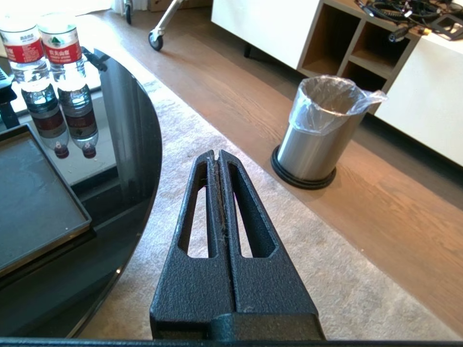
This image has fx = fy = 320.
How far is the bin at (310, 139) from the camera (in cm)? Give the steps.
True span ≈ 36.9 cm
Opposite edges: (284, 180), (350, 80)
Apparent span = √((350 - 284)² + (180 - 80)²) = 120 px
Distance = focal length · true span / apparent span = 320 · 36.9 / 120 = 98.4 cm
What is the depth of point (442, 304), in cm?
82.8
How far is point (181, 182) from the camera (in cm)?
105.1
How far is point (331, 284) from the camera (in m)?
0.840
